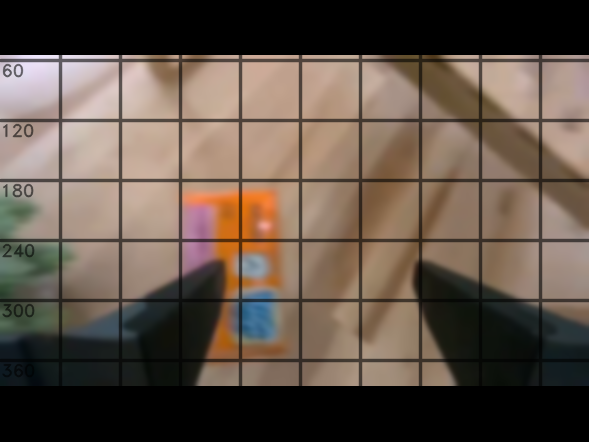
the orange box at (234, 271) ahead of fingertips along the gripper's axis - 1.2 cm.
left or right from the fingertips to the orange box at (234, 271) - Left.
